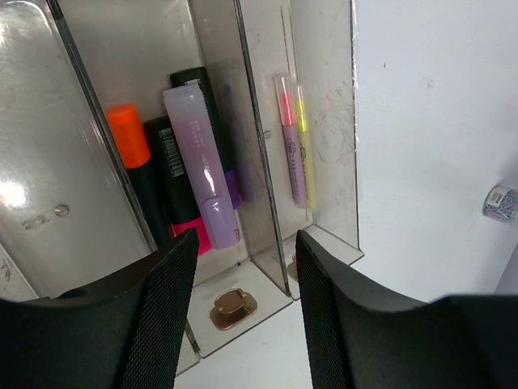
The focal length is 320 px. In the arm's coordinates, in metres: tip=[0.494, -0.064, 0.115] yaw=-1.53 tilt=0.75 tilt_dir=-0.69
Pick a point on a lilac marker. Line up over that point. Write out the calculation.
Lilac marker: at (202, 162)
Going straight down, the gripper lands at: (189, 188)
Error right in the image ≈ 0.008 m
Error up in the image ≈ 0.018 m
Image right, in the arm's axes = (cos(yaw), sin(yaw)) = (cos(-1.53), sin(-1.53)) = (0.041, -0.999)
Image up, in the arm's axes = (-sin(yaw), cos(yaw)) = (0.999, 0.041)
Move = error right × image right + error up × image up = 0.008 × (0.041, -0.999) + 0.018 × (0.999, 0.041) = (0.018, -0.007) m
Goal = tip + move = (0.494, -0.064) + (0.018, -0.007) = (0.512, -0.071) m
Distance to move = √(0.018² + (-0.007)²) = 0.019 m
Lined up before moving (within 0.02 m)? 0.019 < 0.02, so yes
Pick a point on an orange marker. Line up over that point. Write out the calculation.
Orange marker: at (130, 139)
Going straight down, the gripper lands at: (189, 188)
Error right in the image ≈ -0.034 m
Error up in the image ≈ 0.035 m
Image right, in the arm's axes = (cos(yaw), sin(yaw)) = (cos(-1.53), sin(-1.53)) = (0.041, -0.999)
Image up, in the arm's axes = (-sin(yaw), cos(yaw)) = (0.999, 0.041)
Move = error right × image right + error up × image up = -0.034 × (0.041, -0.999) + 0.035 × (0.999, 0.041) = (0.034, 0.035) m
Goal = tip + move = (0.494, -0.064) + (0.034, 0.035) = (0.528, -0.029) m
Distance to move = √(0.034² + 0.035²) = 0.049 m
Lined up before moving (within 0.02 m)? 0.049 ≥ 0.02, so no
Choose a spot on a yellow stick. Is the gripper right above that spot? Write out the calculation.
Yellow stick: at (305, 158)
Going straight down, the gripper lands at: (189, 188)
Error right in the image ≈ 0.111 m
Error up in the image ≈ 0.003 m
Image right, in the arm's axes = (cos(yaw), sin(yaw)) = (cos(-1.53), sin(-1.53)) = (0.041, -0.999)
Image up, in the arm's axes = (-sin(yaw), cos(yaw)) = (0.999, 0.041)
Move = error right × image right + error up × image up = 0.111 × (0.041, -0.999) + 0.003 × (0.999, 0.041) = (0.008, -0.111) m
Goal = tip + move = (0.494, -0.064) + (0.008, -0.111) = (0.502, -0.175) m
Distance to move = √(0.008² + (-0.111)²) = 0.111 m
Lined up (within 0.02 m)? 0.111 ≥ 0.02, so no
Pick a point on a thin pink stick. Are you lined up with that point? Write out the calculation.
Thin pink stick: at (287, 138)
Going straight down, the gripper lands at: (189, 188)
Error right in the image ≈ 0.092 m
Error up in the image ≈ 0.022 m
Image right, in the arm's axes = (cos(yaw), sin(yaw)) = (cos(-1.53), sin(-1.53)) = (0.041, -0.999)
Image up, in the arm's axes = (-sin(yaw), cos(yaw)) = (0.999, 0.041)
Move = error right × image right + error up × image up = 0.092 × (0.041, -0.999) + 0.022 × (0.999, 0.041) = (0.026, -0.091) m
Goal = tip + move = (0.494, -0.064) + (0.026, -0.091) = (0.520, -0.155) m
Distance to move = √(0.026² + (-0.091)²) = 0.095 m
Lined up (within 0.02 m)? 0.095 ≥ 0.02, so no
